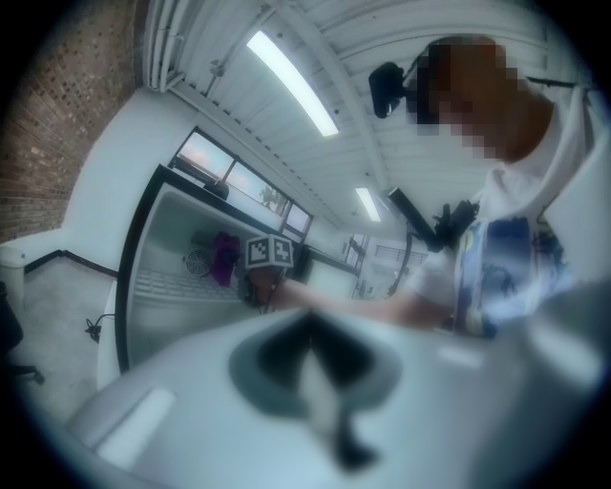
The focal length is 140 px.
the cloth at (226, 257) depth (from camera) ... 0.3 meters
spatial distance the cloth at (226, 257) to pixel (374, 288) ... 4.4 meters
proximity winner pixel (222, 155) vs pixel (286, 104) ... Pixel (286, 104)
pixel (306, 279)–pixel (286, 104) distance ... 2.0 meters
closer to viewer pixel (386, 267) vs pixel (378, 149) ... Pixel (378, 149)
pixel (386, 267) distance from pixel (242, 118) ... 4.8 meters
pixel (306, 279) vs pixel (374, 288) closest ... Pixel (306, 279)
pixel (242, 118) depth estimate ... 1.7 meters
